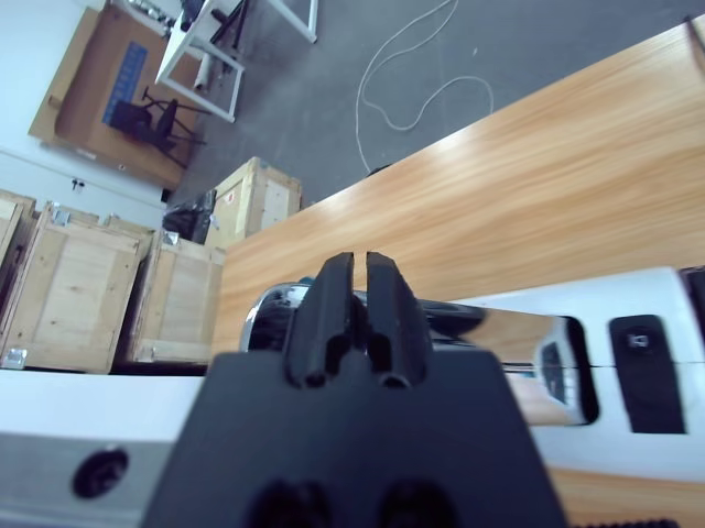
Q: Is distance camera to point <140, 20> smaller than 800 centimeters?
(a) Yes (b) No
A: (a)
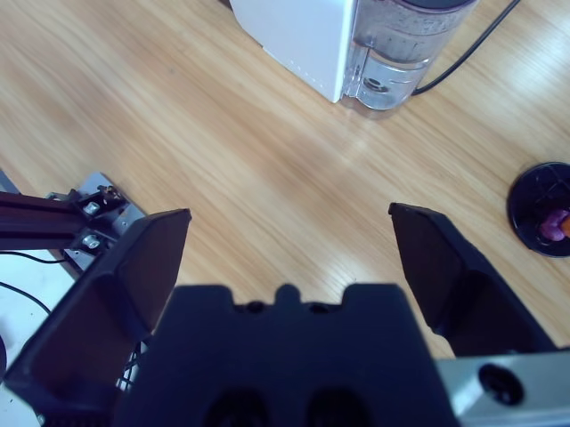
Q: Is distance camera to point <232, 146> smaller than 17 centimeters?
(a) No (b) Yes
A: (a)
